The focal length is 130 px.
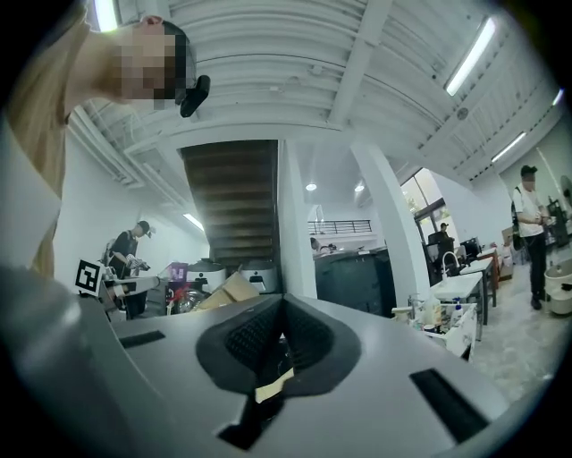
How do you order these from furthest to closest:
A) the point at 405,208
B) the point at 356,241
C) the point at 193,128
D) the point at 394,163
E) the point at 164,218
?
the point at 356,241 > the point at 394,163 > the point at 164,218 > the point at 193,128 > the point at 405,208

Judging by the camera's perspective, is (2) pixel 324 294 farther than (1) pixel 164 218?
No

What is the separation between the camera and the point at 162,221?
102.56 inches

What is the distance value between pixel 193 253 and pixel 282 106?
178.97 inches

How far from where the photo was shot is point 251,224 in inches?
97.36

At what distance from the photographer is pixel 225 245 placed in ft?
8.482

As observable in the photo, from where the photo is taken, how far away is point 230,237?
2.579 m

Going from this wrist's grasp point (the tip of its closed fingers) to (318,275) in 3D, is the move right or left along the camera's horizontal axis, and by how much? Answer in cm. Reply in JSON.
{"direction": "right", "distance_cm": 31.1}

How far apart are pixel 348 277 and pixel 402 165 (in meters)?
7.021

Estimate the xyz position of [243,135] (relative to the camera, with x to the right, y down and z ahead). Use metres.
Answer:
(-0.486, -1.077, 1.369)

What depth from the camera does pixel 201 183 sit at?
1.872m

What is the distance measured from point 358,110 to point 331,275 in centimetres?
202.3

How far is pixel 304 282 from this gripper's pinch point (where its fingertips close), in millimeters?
908

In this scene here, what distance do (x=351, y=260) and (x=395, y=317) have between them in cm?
54.7

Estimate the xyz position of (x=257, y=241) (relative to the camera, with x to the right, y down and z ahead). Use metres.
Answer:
(-0.542, 0.291, 2.651)

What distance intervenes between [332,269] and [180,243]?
4.023m

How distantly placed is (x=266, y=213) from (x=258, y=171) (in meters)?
0.769

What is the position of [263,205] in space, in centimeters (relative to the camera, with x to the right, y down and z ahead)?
(-35.9, -36.4, 218.9)

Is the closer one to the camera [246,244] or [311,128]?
[311,128]

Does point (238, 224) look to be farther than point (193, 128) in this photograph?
Yes

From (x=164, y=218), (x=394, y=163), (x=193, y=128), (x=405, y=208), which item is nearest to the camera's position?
(x=405, y=208)

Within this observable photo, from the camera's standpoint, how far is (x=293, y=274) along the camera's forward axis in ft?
4.251

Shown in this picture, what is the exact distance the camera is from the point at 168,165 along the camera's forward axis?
1541 mm

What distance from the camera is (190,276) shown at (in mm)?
1423

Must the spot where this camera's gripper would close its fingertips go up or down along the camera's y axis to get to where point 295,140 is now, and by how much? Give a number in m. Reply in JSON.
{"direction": "up", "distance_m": 1.107}

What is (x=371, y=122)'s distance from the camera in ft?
4.658

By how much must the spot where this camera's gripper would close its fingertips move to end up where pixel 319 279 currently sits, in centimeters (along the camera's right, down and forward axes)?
(31.8, 41.8, 104.7)
